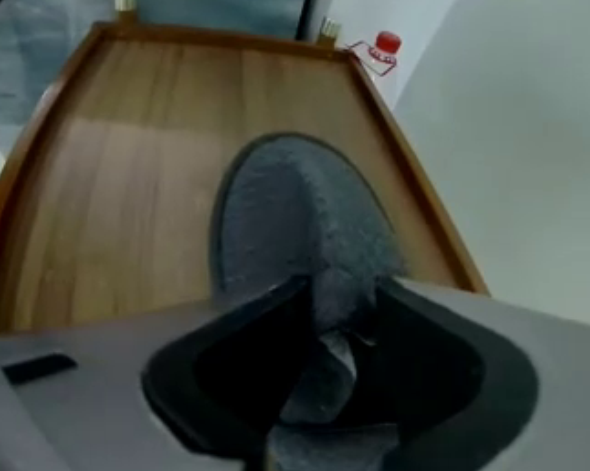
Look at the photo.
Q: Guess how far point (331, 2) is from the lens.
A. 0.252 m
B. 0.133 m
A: A
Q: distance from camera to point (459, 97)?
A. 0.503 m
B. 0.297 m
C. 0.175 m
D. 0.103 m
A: B
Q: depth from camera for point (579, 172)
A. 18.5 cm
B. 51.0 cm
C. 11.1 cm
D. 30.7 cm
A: A
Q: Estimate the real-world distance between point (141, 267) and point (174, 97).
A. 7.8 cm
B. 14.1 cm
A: B
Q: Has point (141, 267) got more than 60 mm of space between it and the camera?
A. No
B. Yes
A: B
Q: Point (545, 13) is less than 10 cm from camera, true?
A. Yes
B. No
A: B
